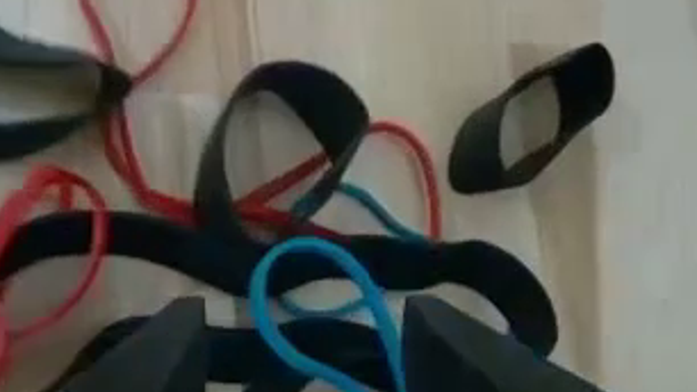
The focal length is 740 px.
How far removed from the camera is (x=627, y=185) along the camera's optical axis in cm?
24.4

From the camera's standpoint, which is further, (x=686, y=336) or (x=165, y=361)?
(x=686, y=336)

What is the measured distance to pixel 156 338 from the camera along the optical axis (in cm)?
8.5

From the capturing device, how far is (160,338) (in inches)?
3.36

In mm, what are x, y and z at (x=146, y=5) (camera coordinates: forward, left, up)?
(179, 50, 47)

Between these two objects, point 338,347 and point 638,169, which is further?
point 638,169

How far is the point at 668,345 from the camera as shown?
24.0cm

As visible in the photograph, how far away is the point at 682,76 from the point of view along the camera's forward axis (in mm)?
265

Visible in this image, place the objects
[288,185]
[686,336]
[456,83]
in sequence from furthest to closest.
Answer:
1. [686,336]
2. [456,83]
3. [288,185]

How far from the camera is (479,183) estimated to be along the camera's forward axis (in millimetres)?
210

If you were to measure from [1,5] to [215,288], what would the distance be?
0.272ft

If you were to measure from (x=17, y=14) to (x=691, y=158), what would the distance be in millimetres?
214

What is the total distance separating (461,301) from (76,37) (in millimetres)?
121

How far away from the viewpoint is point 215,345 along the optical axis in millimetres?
164

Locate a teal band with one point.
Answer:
[338, 361]

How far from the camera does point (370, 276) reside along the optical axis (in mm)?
186

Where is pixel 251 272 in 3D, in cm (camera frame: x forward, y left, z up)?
(17.0, 2.3, -1.8)

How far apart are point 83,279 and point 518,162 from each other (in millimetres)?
126
